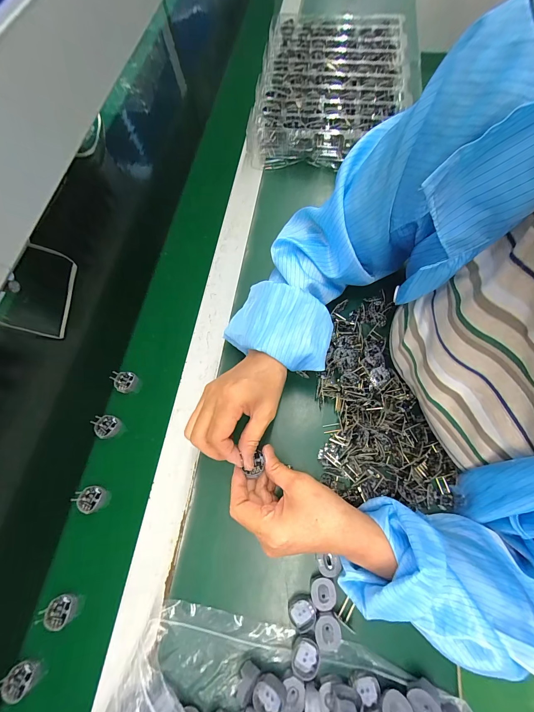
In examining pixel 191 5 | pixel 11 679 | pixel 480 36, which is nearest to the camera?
pixel 480 36

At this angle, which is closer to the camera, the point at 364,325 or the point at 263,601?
the point at 263,601

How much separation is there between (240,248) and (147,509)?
0.395 m

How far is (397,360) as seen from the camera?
0.344m

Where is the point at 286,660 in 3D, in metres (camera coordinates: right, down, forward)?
(0.019, 0.298, 0.279)

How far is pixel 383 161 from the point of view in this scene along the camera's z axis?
10.14 inches

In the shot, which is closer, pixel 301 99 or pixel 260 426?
pixel 260 426

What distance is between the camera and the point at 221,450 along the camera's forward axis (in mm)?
279

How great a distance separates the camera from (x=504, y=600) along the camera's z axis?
246mm

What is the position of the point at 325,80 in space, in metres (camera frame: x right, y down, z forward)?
(0.110, -0.514, 0.550)

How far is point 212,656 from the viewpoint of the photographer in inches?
11.25

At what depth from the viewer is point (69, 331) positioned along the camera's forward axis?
61.5 centimetres

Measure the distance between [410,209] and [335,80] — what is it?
0.485 metres

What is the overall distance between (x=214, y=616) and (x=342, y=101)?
788mm

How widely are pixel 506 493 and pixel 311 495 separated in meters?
0.169

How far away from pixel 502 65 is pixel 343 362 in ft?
0.875

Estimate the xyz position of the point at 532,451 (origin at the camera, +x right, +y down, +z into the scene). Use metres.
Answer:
(0.215, 0.078, 0.227)

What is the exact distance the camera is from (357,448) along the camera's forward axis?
332 millimetres

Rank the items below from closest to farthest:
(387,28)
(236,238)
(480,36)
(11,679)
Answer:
(480,36)
(11,679)
(236,238)
(387,28)

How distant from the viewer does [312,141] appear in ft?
1.669

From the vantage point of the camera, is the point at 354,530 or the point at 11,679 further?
the point at 11,679

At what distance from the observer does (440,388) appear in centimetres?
28.8

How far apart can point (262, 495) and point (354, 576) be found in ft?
0.374
